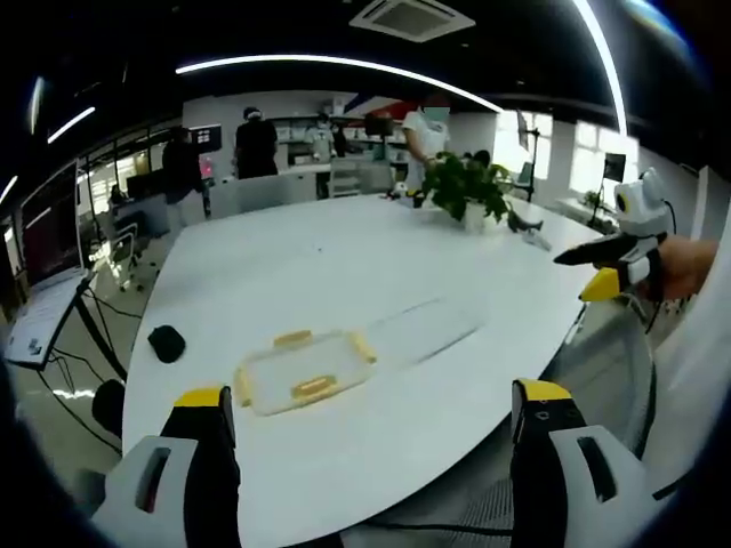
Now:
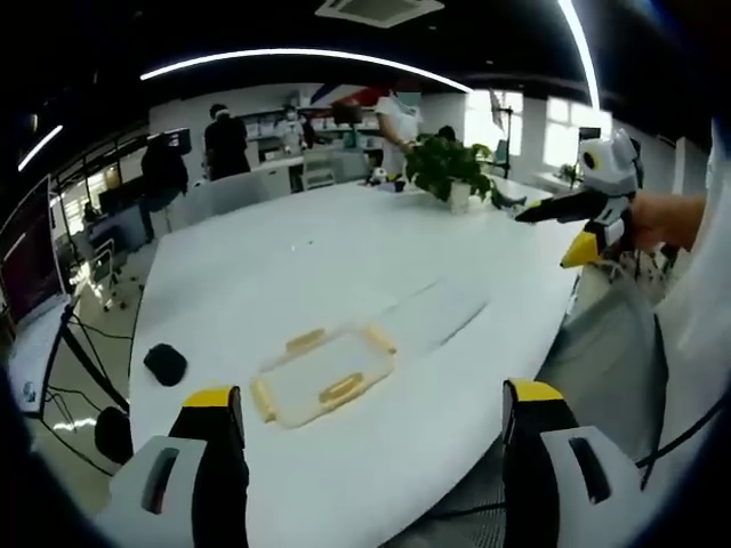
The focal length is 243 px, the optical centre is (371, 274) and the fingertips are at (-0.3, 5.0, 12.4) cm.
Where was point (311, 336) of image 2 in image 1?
[297, 336]
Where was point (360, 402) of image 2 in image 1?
[332, 402]
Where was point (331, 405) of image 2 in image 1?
[303, 401]
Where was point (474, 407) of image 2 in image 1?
[451, 422]
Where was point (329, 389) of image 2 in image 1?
[301, 386]
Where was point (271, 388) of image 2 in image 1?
[252, 378]
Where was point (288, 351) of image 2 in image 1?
[274, 346]
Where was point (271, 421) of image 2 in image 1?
[247, 406]
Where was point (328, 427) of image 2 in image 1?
[299, 420]
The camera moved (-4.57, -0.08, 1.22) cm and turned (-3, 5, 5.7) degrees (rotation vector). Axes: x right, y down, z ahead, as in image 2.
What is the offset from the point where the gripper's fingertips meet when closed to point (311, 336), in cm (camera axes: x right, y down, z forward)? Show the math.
In image 1: (297, 336)
Lens distortion: small
Without the rotation = (297, 336) rotated by (3, -5, -5.7) degrees = (280, 332)
Shift in x = 280 − 311 = -31 px
Pixels from centre = 280 − 371 = -91 px
Depth = (focal length × move right − pixels from centre × move ahead) / shift = (243 × (-4.57) − (-91) × 1.22) / (-31) = (-1110.51 − (-111.02)) / (-31) = -999.49 / (-31) = 32.2 cm
Right of the camera ≈ -8.4 cm
Down from the camera ≈ 8.5 cm
Offset = (right, down, depth) − fingertips = (-8.4, 8.5, 32.2) − (-0.3, 5.0, 12.4) = (-8.1, 3.5, 19.8) cm
Between the fingers? no
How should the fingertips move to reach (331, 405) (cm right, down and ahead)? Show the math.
In image 1: (303, 401)
Lens distortion: too large to triangulate
Depth by eye ≈ 25.4 cm
Right of the camera ≈ -4.7 cm
Down from the camera ≈ 15.4 cm
Offset = (right, down, depth) − fingertips = (-4.7, 15.4, 25.4) − (-0.3, 5.0, 12.4) = (-4.4, 10.4, 13.0) cm
Between the fingers? no
